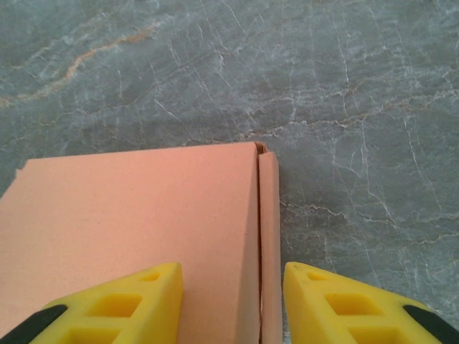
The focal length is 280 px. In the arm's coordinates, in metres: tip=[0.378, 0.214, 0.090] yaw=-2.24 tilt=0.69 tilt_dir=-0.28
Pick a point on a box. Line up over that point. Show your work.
Box: pixel (88, 220)
Spot straight below the gripper: (239, 271)
Gap right in the image ≈ -0.075 m
Gap up in the image ≈ 0.018 m
Image right, in the arm's axes = (cos(yaw), sin(yaw)) = (cos(-2.24), sin(-2.24)) = (-0.620, -0.784)
Image up, in the arm's axes = (-sin(yaw), cos(yaw)) = (0.784, -0.620)
Move = gap right × image right + gap up × image up = -0.075 × (-0.620, -0.784) + 0.018 × (0.784, -0.620) = (0.061, 0.048) m
Goal = tip + move = (0.378, 0.214) + (0.061, 0.048) = (0.439, 0.262) m
Length of the move = √(0.061² + 0.048²) = 0.078 m
Lined up already (within 0.02 m)? 0.078 ≥ 0.02, so no
